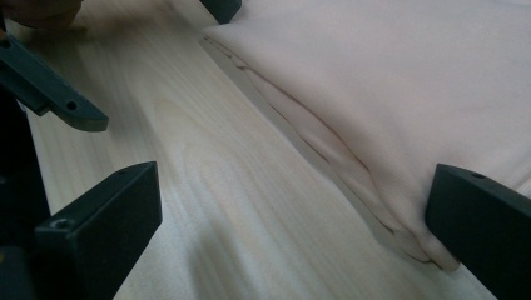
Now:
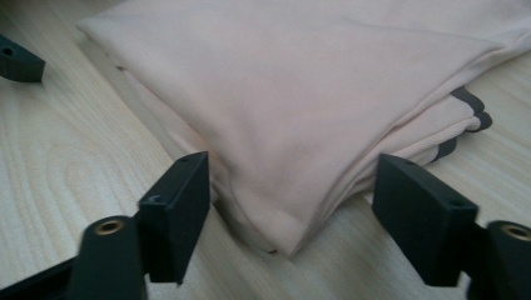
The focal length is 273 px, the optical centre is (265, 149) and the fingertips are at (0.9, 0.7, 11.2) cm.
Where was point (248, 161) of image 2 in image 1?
[406, 170]
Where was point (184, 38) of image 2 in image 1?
[308, 36]
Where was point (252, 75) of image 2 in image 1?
[387, 75]
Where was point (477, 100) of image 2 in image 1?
out of view
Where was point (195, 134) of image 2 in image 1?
[333, 135]
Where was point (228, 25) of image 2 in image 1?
[351, 20]
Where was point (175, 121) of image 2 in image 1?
[310, 121]
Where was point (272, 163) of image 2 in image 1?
[427, 171]
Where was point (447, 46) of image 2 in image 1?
out of view
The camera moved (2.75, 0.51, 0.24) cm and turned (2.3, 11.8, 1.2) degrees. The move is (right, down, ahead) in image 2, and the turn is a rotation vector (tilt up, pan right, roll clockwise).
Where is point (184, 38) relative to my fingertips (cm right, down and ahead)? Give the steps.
Same point in image 1: (308, 36)
Lens distortion: small
Corrected for the turn = (308, 36) rotated by (-2.3, -11.8, -1.2) degrees = (249, 49)
Shift in x = 249 - 184 = 65 px
Pixels from centre = 249 - 265 = -16 px
Depth = (focal length * move right - pixels from centre * move ahead) / shift = (273 * 2.75 - (-16) * 0.24) / 65 = (750.75 - (-3.84)) / 65 = 754.59 / 65 = 11.6 cm
Right of the camera = (x - centre x) * depth / focal length = (184 - 265) * 11.6 / 273 = -3.4 cm
Down from the camera = (y - centre y) * depth / focal length = (38 - 149) * 11.6 / 273 = -4.7 cm
Offset = (right, down, depth) - fingertips = (-3.4, -4.7, 11.6) - (0.9, 0.7, 11.2) = (-4.3, -5.4, 0.4) cm
Is that point where the fingertips would close? no
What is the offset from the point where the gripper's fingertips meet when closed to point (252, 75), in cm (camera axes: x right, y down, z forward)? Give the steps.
Same point in image 1: (387, 75)
Lens distortion: small
Corrected for the turn = (387, 75) rotated by (-2.3, -11.8, -1.2) degrees = (322, 89)
Shift in x = 322 - 252 = 70 px
Pixels from centre = 322 - 265 = 57 px
Depth = (focal length * move right - pixels from centre * move ahead) / shift = (273 * 2.75 - 57 * 0.24) / 70 = (750.75 - 13.68) / 70 = 737.07 / 70 = 10.5 cm
Right of the camera = (x - centre x) * depth / focal length = (252 - 265) * 10.5 / 273 = -0.5 cm
Down from the camera = (y - centre y) * depth / focal length = (75 - 149) * 10.5 / 273 = -2.8 cm
Offset = (right, down, depth) - fingertips = (-0.5, -2.8, 10.5) - (0.9, 0.7, 11.2) = (-1.4, -3.5, -0.7) cm
Is that point where the fingertips would close? no
